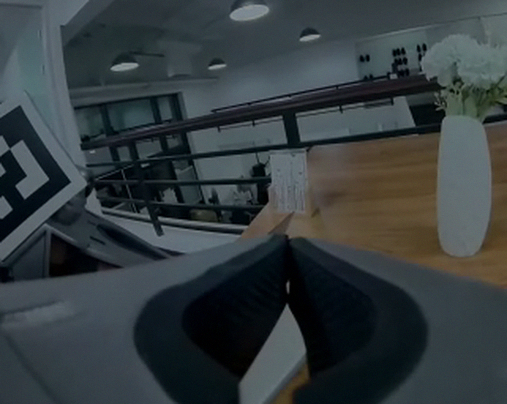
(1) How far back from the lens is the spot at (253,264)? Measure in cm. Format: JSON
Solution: {"value_cm": 9.2}
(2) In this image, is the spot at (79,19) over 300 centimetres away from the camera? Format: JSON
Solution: {"value": false}
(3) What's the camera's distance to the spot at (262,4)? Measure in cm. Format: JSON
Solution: {"value_cm": 220.7}
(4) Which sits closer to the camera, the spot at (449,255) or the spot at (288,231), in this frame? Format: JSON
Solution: {"value": "spot at (449,255)"}
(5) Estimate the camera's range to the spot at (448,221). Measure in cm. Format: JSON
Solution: {"value_cm": 28.8}
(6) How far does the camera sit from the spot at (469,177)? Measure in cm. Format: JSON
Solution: {"value_cm": 23.7}
